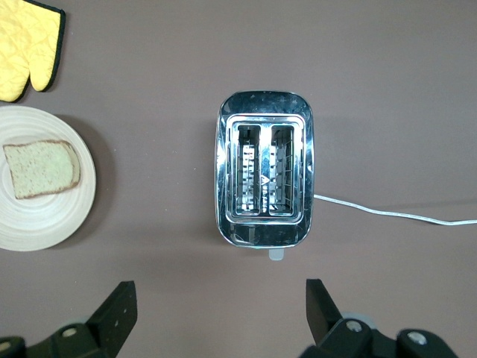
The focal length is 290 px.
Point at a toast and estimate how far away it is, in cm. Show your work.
Pixel: (41, 168)
Edges: (10, 172), (79, 161)
Span in pixels = √((79 − 10)² + (172 − 161)²) = 70 px
True span ≈ 15.4 cm
Distance from the camera = focal length × true span ÷ span in pixels = 290 × 15.4 ÷ 70 = 63.8 cm
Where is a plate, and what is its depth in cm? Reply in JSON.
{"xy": [44, 224], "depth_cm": 61.6}
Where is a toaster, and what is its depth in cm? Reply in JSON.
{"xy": [264, 180], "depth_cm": 44.8}
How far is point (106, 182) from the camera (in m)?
0.639
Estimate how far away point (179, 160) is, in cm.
63.2
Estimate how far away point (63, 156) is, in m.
0.609
